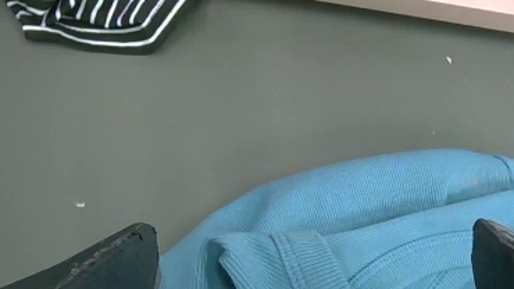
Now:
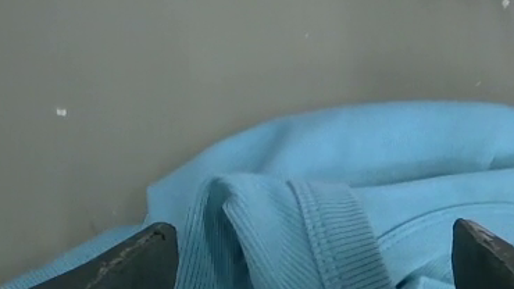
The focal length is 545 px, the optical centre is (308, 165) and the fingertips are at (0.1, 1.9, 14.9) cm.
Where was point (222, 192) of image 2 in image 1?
[218, 249]
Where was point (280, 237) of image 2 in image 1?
[267, 279]
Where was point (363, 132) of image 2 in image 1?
[332, 187]
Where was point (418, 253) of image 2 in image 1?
[392, 283]
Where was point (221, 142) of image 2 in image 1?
[215, 212]
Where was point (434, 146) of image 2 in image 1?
[395, 191]
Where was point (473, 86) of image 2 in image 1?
[429, 135]
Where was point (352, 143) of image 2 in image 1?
[324, 198]
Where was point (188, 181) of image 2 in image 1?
[190, 247]
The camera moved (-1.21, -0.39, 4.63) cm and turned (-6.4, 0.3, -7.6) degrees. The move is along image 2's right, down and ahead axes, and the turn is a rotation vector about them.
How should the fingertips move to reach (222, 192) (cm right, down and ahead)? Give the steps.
Match in image 1: (218, 249)
Lens distortion: small
Without the rotation = (218, 249) rotated by (6.4, -0.3, 7.6) degrees = (210, 175)
Parallax in y = 175 − 192 = -17 px
Pixels from centre = 175 − 165 = 10 px
Depth = (focal length × move down − pixels from centre × move ahead) / parallax = (545 × (-0.39) − 10 × 4.63) / (-17) = (-212.55 − 46.3) / (-17) = -258.85 / (-17) = 15.2 cm
Right of the camera = (x − centre x) × depth / focal length = (222 − 308) × 15.2 / 545 = -2.4 cm
Down from the camera = (y − centre y) × depth / focal length = (192 − 165) × 15.2 / 545 = 0.8 cm
Offset = (right, down, depth) − fingertips = (-2.4, 0.8, 15.2) − (0.1, 1.9, 14.9) = (-2.5, -1.1, 0.3) cm
Would the fingertips close on that exact spot? maybe
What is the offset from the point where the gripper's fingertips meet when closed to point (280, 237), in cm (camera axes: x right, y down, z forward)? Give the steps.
Match in image 1: (267, 279)
Lens distortion: small
Without the rotation = (267, 279) rotated by (6.4, -0.3, 7.6) degrees = (254, 210)
Parallax in y = 210 − 237 = -27 px
Pixels from centre = 210 − 165 = 45 px
Depth = (focal length × move down − pixels from centre × move ahead) / parallax = (545 × (-0.39) − 45 × 4.63) / (-27) = (-212.55 − 208.35) / (-27) = -420.9 / (-27) = 15.6 cm
Right of the camera = (x − centre x) × depth / focal length = (280 − 308) × 15.6 / 545 = -0.8 cm
Down from the camera = (y − centre y) × depth / focal length = (237 − 165) × 15.6 / 545 = 2.1 cm
Offset = (right, down, depth) − fingertips = (-0.8, 2.1, 15.6) − (0.1, 1.9, 14.9) = (-0.9, 0.2, 0.7) cm
Would the fingertips close on that exact spot? yes
